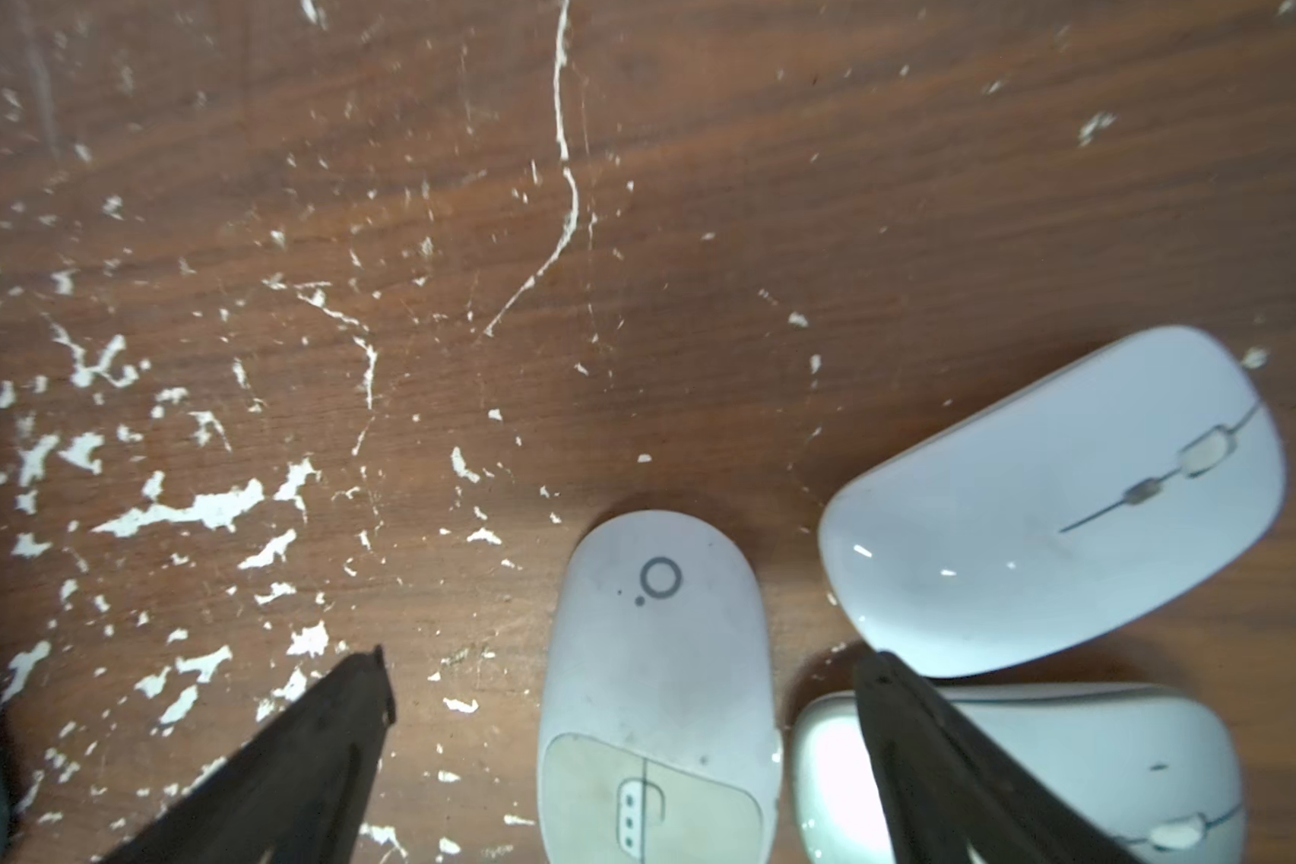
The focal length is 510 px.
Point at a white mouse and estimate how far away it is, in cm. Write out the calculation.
Location: (657, 726)
Opposite edges: (544, 687), (772, 687)
Apparent size = 772 - 544 = 228 px
Actual size: about 5.8 cm
Distance from the camera = focal length * actual size / apparent size = 510 * 5.8 / 228 = 13.0 cm
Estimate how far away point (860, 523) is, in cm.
13.7
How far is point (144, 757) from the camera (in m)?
0.176
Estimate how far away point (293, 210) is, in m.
0.164
